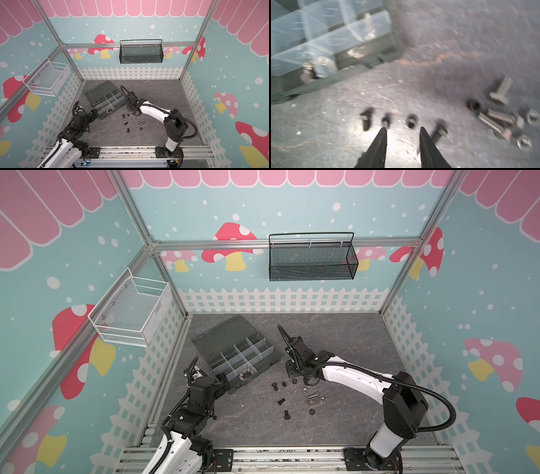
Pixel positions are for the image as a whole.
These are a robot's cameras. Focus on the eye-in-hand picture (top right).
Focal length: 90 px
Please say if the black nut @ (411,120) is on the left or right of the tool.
Right.
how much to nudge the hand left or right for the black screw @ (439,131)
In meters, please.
I'd say 0.067 meters right.
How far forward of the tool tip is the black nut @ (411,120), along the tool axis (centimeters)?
It's 7.1 centimeters.
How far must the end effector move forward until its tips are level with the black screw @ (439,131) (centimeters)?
The black screw @ (439,131): 5.1 centimeters.
